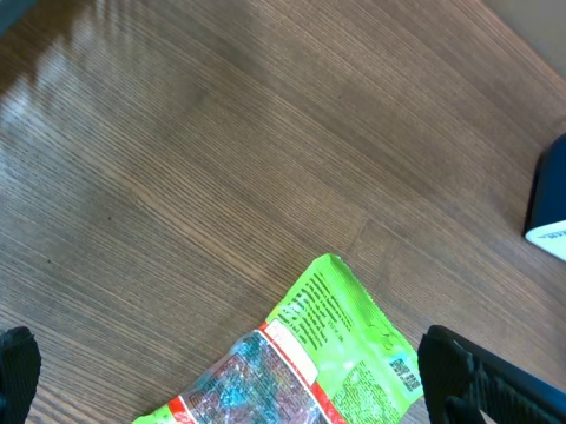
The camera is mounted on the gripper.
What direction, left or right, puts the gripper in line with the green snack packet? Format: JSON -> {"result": "right"}
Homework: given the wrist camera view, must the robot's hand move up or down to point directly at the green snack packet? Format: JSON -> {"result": "down"}
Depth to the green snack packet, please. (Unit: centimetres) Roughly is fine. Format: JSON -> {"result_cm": 26}
